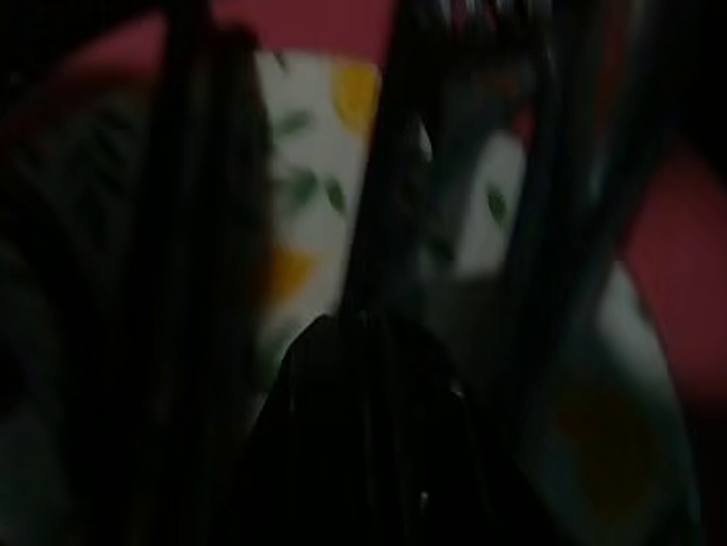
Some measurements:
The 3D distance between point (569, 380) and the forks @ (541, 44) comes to 2.1 inches.
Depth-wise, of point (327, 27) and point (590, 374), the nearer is point (590, 374).
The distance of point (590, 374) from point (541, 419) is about 0.4 inches.
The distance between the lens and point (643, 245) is 5.0 inches.
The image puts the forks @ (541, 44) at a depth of 5.2 inches.
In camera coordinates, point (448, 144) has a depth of 5.4 inches.
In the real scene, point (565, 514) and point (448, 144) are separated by 2.3 inches, point to point.
